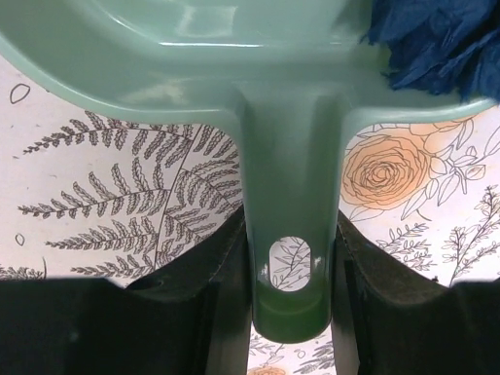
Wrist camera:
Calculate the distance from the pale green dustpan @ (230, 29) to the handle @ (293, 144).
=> Close to 4.1cm.
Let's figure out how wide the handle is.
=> That'd be about 2.7cm.
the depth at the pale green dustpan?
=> Depth: 11.3cm.
